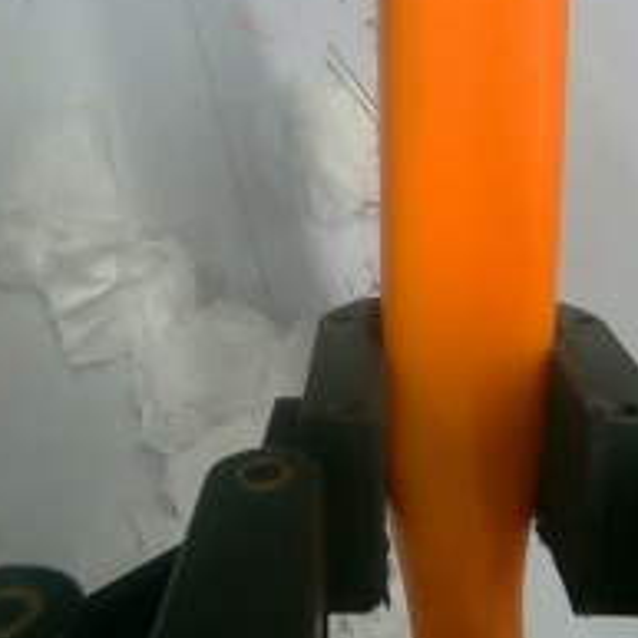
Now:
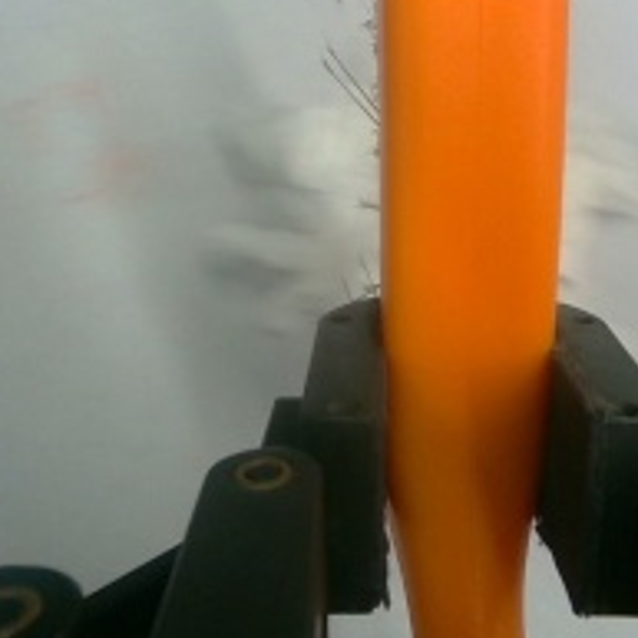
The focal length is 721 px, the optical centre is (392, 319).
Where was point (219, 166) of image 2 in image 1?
[66, 378]
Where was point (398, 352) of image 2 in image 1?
on the gripper
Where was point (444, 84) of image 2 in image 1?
moved
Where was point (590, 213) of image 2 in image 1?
hidden
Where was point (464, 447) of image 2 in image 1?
moved
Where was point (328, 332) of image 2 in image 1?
on the gripper
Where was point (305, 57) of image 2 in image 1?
[186, 247]
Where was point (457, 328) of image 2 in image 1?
moved
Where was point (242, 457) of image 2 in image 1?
on the gripper
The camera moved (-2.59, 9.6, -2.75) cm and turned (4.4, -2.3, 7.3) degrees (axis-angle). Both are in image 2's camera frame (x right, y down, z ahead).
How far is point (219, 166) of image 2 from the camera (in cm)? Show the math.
In image 1: (66, 378)
Lens distortion: small
Corrected for the turn = (66, 378) rotated by (-4.4, 2.3, -7.3) degrees = (110, 472)
Shift in y = 472 - 166 = 306 px
Pixels from centre = 472 - 319 = 153 px
Depth = (focal length * move down - pixels from centre * move ahead) / shift = (721 * 9.6 - 153 * (-2.75)) / 306 = (6921.6 - (-420.75)) / 306 = 7342.35 / 306 = 24.0 cm
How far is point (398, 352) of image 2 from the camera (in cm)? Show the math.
In image 1: it moves with the camera, so can't triangulate
Depth: about 9.0 cm
